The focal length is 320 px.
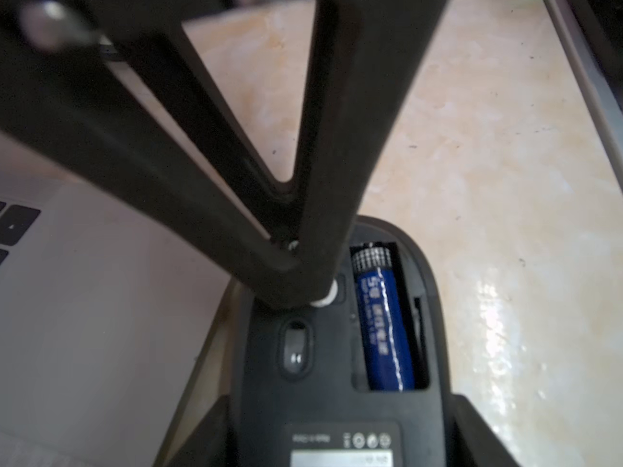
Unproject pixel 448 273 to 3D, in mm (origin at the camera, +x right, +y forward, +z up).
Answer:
(53, 120, -14)

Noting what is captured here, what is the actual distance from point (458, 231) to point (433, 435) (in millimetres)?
79

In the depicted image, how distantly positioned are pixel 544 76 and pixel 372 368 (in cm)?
18.5

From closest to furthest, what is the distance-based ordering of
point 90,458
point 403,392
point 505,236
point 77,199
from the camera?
point 403,392 < point 90,458 < point 505,236 < point 77,199

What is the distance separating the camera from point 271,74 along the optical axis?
19.5 centimetres

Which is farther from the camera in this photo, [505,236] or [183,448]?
[505,236]

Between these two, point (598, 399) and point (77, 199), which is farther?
point (77, 199)

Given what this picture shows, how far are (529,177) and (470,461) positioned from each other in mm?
116

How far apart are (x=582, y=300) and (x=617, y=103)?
0.369ft

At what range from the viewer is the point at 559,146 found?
5.67 inches

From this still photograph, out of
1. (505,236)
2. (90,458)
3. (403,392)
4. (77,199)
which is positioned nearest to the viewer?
(403,392)

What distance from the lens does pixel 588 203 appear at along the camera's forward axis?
127 mm

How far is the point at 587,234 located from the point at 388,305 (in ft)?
0.322

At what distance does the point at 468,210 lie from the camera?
132 mm

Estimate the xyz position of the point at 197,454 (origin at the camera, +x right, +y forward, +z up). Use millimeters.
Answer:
(-25, 74, -46)

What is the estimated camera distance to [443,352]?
79mm

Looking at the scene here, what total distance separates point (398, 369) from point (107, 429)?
89mm

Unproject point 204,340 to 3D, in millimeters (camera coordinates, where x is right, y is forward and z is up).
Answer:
(-35, 112, -34)

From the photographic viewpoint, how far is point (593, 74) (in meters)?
0.164

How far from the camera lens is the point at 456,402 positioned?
85mm

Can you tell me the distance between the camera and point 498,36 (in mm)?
192

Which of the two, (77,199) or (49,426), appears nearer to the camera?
(49,426)

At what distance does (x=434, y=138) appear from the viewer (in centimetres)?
15.5
